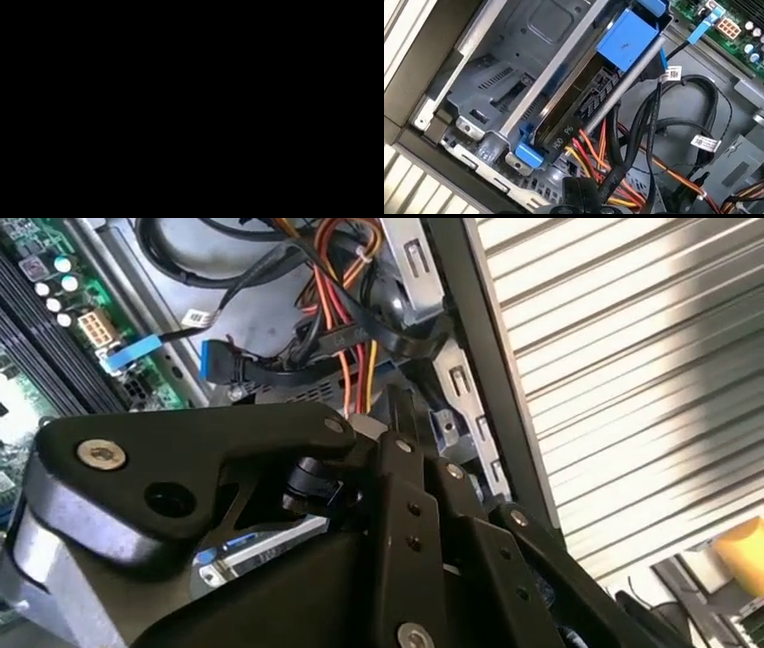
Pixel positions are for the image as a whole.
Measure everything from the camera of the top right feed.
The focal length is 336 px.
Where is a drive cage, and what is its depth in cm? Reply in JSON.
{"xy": [537, 31], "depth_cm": 33.2}
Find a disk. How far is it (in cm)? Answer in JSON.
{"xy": [591, 86], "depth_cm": 18.5}
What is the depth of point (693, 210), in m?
0.30
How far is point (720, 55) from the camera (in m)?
0.31
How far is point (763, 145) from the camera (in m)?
0.29
